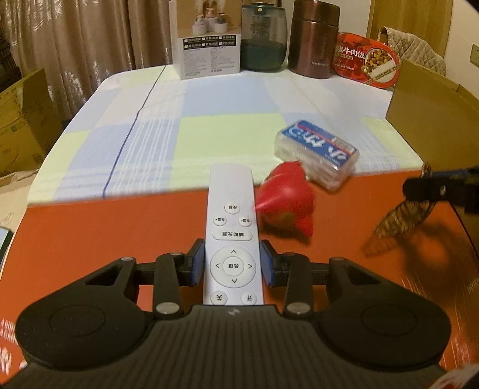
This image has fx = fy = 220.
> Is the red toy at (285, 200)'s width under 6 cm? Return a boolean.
True
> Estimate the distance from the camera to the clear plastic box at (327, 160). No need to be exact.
20 cm
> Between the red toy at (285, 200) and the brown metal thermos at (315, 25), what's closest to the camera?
The red toy
